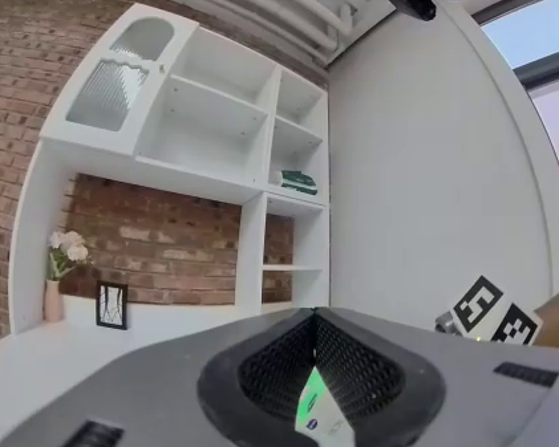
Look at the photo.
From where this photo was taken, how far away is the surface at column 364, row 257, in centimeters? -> Roughly 100.4 cm.
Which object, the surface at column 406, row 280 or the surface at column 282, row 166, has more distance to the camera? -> The surface at column 282, row 166.
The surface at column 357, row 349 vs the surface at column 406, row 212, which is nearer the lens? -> The surface at column 357, row 349.
